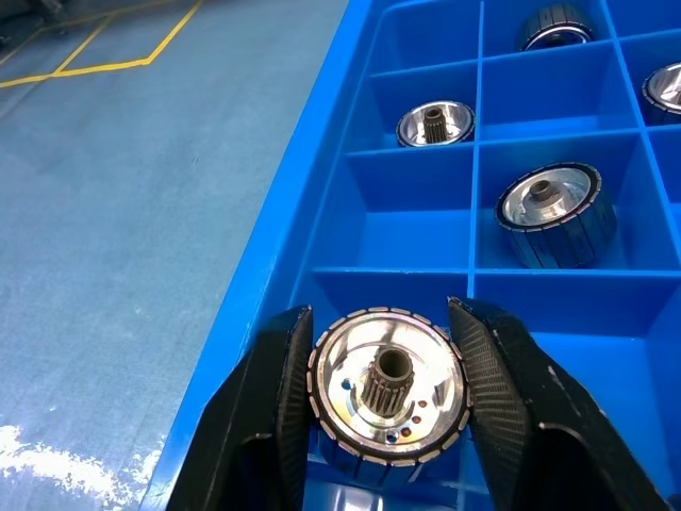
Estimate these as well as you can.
1. Quick one: depth of the point at 557,341 (cm)? Leave out the unit.
13.8
2. Is the point at 135,447 less than 8 centimetres from the camera? Yes or no?
no
3. Distance from the point at 292,283 to the point at 365,339 (cm)? Leave out the unit.
3.8
4. which one is more distant the point at 485,237 or the point at 292,283
point at 485,237
5. Work out whether the point at 336,254 or the point at 365,339 is the more distant one.
point at 336,254
